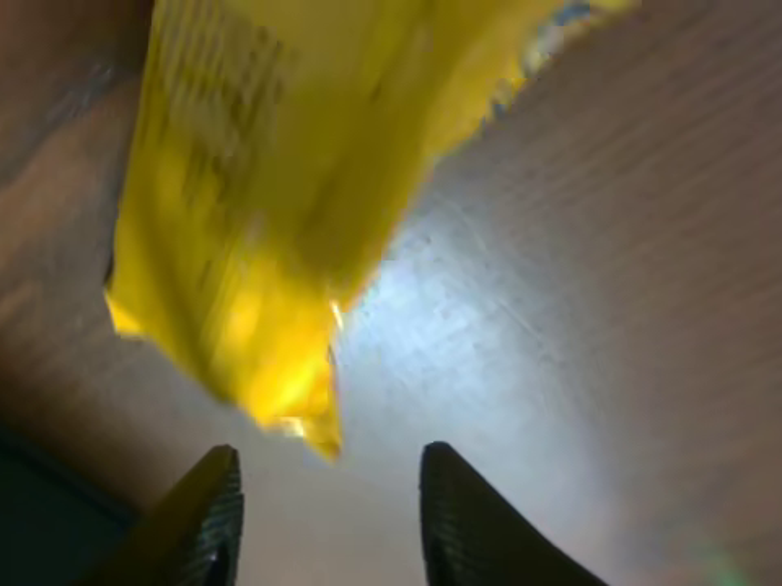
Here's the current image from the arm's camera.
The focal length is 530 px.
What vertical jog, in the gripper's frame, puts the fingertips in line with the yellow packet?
up 6.6 cm
